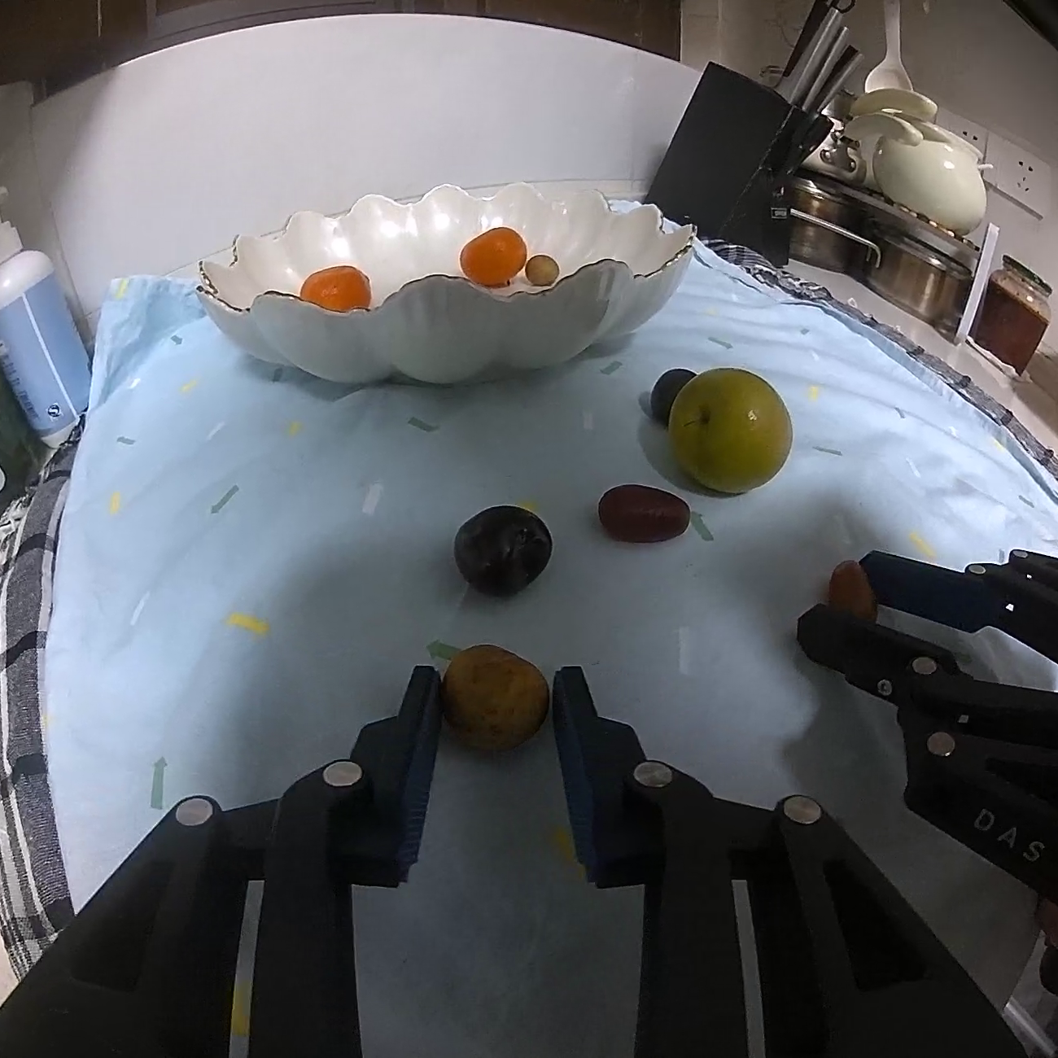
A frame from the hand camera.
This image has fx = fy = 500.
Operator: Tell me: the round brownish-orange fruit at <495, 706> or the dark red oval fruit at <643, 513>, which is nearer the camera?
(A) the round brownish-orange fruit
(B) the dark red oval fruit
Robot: A
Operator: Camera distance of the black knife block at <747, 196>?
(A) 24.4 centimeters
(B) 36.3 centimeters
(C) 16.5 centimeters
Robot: B
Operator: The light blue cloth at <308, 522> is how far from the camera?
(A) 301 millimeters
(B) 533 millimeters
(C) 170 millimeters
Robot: C
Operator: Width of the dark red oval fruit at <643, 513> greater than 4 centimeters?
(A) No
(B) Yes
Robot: A
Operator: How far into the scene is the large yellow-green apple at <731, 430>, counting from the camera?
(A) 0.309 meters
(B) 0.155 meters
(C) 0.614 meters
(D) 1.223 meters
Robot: B
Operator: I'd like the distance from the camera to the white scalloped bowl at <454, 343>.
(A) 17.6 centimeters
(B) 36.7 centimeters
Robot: A
